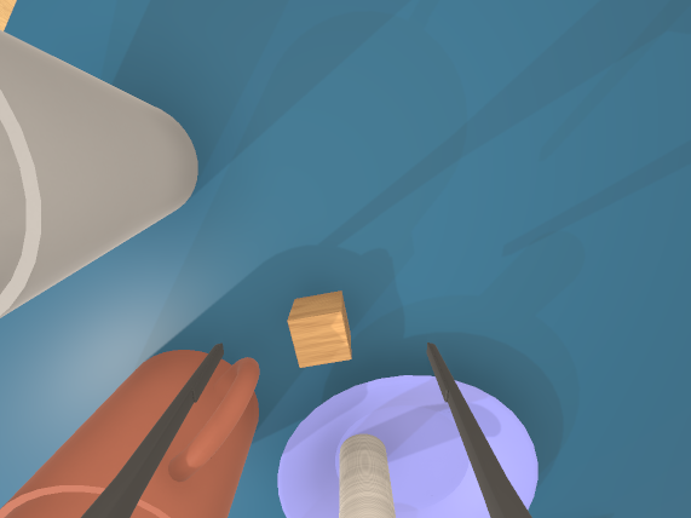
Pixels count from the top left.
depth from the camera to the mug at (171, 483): 13 centimeters.
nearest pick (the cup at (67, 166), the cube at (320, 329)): The cup.
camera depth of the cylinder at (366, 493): 17 centimeters.
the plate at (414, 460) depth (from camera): 22 centimeters.
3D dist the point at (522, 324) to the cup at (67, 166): 21 centimeters.
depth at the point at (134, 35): 15 centimeters.
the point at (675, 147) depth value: 17 centimeters.
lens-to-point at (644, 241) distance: 18 centimeters.
